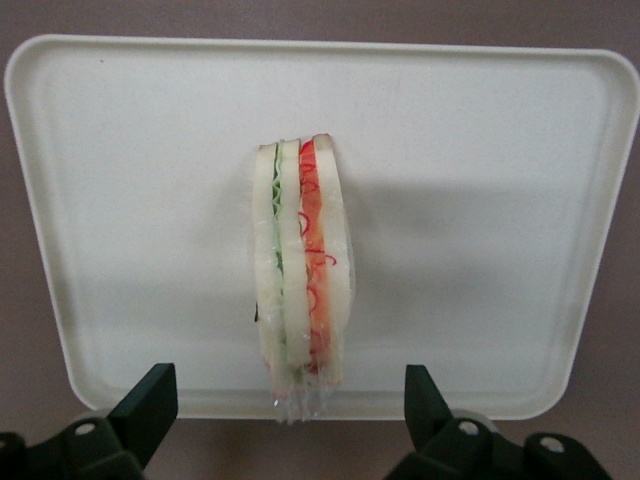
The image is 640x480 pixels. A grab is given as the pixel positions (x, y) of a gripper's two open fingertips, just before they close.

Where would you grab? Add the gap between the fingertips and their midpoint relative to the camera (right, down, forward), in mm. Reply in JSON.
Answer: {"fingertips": [[239, 280], [369, 273]], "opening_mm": 71, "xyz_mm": [-10, 17, 209]}

